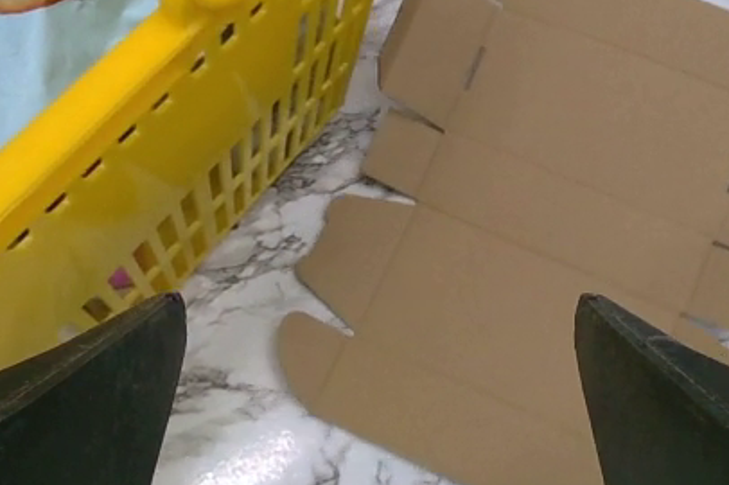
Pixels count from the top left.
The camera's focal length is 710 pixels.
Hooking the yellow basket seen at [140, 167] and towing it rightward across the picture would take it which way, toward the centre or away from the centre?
toward the centre
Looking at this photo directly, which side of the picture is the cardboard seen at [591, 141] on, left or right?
right
